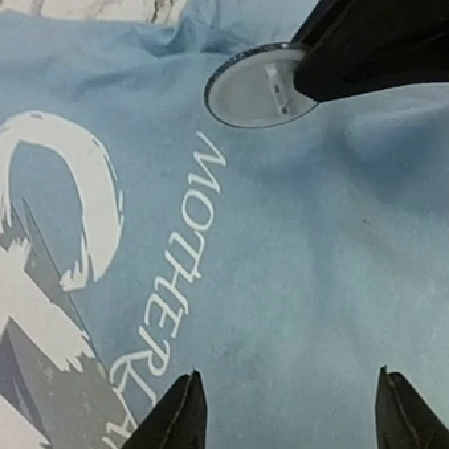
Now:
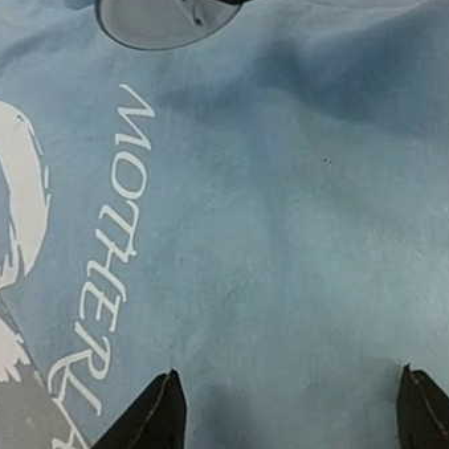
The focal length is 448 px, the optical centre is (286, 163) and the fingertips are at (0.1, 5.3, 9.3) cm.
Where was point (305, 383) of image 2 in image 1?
[331, 394]
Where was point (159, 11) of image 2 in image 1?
[257, 98]
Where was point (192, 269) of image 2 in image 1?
[247, 294]
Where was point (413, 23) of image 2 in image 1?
[443, 117]
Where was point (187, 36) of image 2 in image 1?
[272, 120]
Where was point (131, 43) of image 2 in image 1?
[228, 120]
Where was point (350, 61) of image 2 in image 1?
[389, 141]
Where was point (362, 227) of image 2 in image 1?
[388, 276]
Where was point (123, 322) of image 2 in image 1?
[184, 331]
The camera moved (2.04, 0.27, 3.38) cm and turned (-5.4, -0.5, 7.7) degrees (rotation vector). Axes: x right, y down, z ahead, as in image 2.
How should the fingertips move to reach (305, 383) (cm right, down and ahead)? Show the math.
In image 1: (331, 394)
Lens distortion: too large to triangulate
Estimated depth ≈ 10.6 cm
Right of the camera ≈ 0.5 cm
Down from the camera ≈ 5.7 cm
Offset = (right, down, depth) − fingertips = (0.5, 5.7, 10.6) − (0.1, 5.3, 9.3) = (0.4, 0.4, 1.3) cm
Between the fingers? maybe
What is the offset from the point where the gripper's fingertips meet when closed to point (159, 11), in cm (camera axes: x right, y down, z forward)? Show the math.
In image 1: (257, 98)
Lens distortion: too large to triangulate
Estimated depth ≈ 11.1 cm
Right of the camera ≈ -3.4 cm
Down from the camera ≈ -4.1 cm
Offset = (right, down, depth) − fingertips = (-3.4, -4.1, 11.1) − (0.1, 5.3, 9.3) = (-3.5, -9.4, 1.8) cm
Between the fingers? no
